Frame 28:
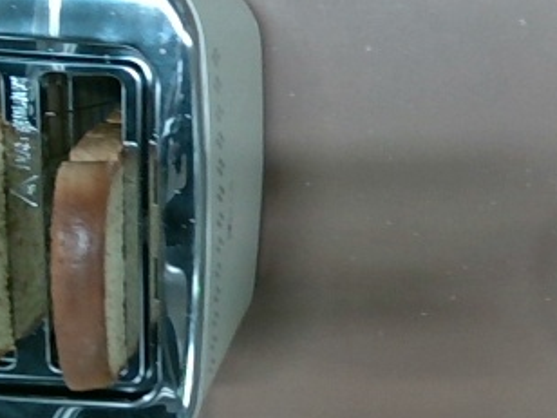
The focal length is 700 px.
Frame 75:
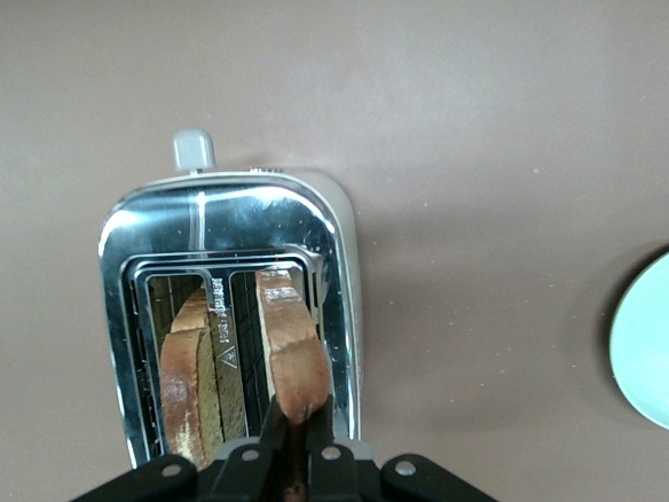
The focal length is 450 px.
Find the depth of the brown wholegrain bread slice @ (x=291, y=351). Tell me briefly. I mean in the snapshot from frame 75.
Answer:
Depth: 14.6 centimetres.
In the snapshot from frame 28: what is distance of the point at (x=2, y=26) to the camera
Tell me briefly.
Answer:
About 30.9 centimetres from the camera.
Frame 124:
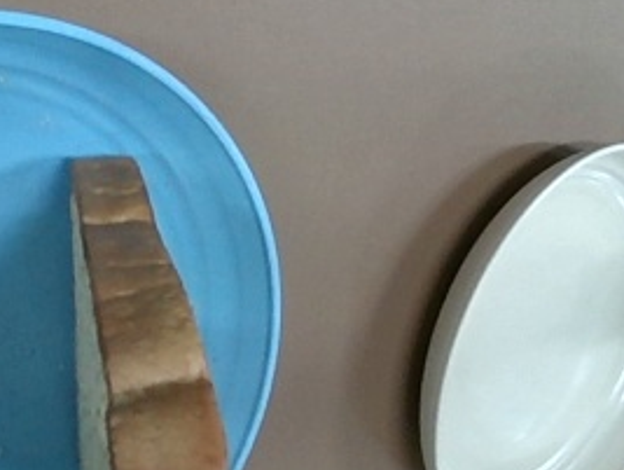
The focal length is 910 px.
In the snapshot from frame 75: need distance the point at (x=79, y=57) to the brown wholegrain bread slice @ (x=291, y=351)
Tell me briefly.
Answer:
Roughly 42.0 centimetres in a straight line.
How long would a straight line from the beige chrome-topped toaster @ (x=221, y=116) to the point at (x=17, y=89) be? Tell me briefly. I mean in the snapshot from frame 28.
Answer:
~9.0 centimetres
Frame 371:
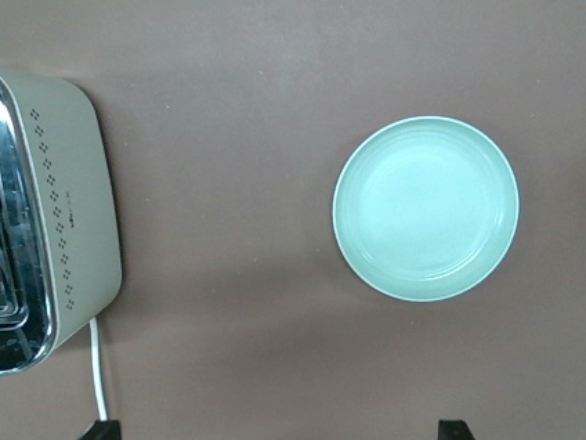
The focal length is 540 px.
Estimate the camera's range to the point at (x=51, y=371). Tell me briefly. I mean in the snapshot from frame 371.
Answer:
I'd say 62.4 centimetres.
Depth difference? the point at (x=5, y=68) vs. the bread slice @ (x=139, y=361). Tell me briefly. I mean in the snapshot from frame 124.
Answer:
That's about 7.3 centimetres.
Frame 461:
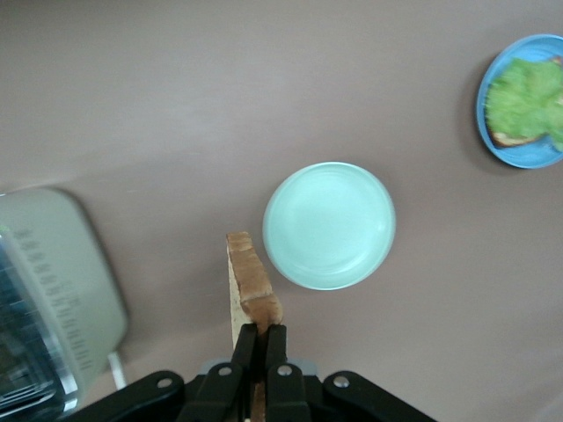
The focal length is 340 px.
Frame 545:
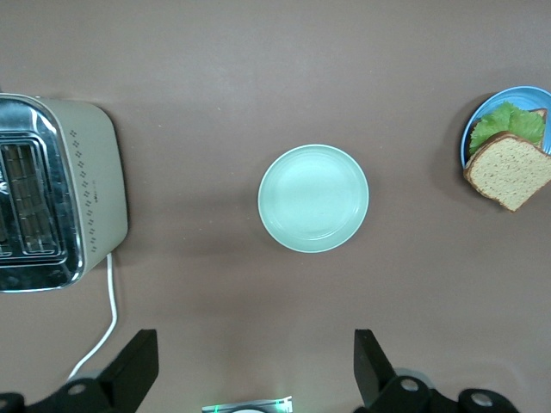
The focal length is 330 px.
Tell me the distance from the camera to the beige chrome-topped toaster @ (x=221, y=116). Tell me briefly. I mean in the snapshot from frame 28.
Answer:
Roughly 35.3 centimetres from the viewpoint.
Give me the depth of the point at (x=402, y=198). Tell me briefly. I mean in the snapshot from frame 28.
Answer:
The camera is 49.1 centimetres from the point at (x=402, y=198).
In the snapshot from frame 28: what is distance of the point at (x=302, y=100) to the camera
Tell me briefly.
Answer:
It's 48.4 centimetres away.
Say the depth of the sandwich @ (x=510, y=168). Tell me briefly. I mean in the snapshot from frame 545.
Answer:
I'd say 56.7 centimetres.
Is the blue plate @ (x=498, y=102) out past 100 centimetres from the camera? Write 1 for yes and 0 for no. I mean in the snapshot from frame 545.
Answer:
0
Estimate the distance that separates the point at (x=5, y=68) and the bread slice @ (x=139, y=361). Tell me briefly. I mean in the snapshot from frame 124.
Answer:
~10.9 centimetres
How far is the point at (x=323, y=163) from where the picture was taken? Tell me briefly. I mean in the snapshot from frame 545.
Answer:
I'd say 59.7 centimetres.
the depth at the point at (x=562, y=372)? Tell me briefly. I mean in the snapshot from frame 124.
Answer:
The point at (x=562, y=372) sits about 46.6 centimetres away.
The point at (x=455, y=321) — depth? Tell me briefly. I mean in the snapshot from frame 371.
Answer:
60.6 centimetres.
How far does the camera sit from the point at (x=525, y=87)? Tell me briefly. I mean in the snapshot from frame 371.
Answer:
The point at (x=525, y=87) sits about 56.4 centimetres away.
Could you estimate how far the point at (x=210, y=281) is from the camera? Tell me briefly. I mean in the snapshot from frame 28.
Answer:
The point at (x=210, y=281) sits about 34.5 centimetres away.
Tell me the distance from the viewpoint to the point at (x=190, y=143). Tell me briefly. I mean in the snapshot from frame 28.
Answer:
Depth: 31.7 centimetres.
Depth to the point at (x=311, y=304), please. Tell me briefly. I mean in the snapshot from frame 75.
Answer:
It's 26.1 centimetres away.
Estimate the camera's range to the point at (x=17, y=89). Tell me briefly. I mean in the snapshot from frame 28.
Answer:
The camera is 31.8 centimetres from the point at (x=17, y=89).
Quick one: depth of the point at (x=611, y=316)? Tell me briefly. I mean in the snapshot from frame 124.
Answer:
47.9 centimetres from the camera.
